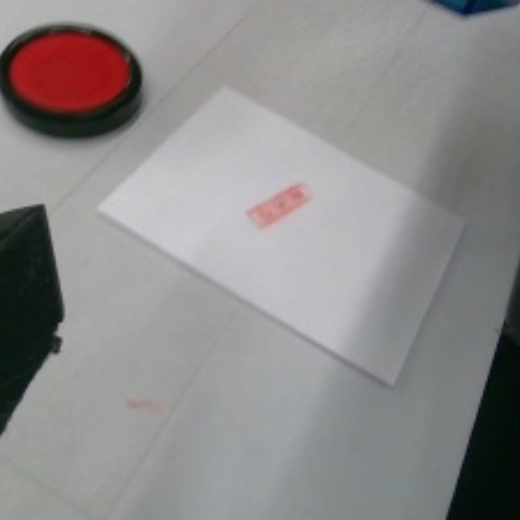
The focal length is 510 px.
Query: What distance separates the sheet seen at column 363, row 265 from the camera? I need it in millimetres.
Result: approximately 235 millimetres
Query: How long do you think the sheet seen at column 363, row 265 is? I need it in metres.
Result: approximately 0.149 metres
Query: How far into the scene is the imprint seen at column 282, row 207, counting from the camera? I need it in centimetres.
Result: approximately 24.3 centimetres
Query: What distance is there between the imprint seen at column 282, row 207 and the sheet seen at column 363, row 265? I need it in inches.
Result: approximately 1.9 inches
